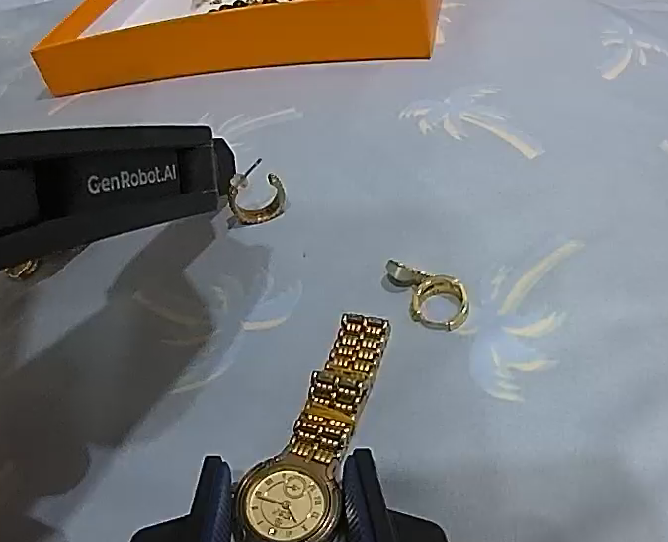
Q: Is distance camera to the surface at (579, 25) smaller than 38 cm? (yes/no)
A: Yes.
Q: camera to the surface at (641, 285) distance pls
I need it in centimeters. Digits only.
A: 14.8
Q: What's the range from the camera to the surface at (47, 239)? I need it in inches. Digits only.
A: 3.3
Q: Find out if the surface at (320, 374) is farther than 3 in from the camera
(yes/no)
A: Yes.
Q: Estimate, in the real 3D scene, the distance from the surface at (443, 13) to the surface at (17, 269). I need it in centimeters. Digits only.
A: 22.2
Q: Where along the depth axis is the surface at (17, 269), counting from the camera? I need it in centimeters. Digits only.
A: 20.0
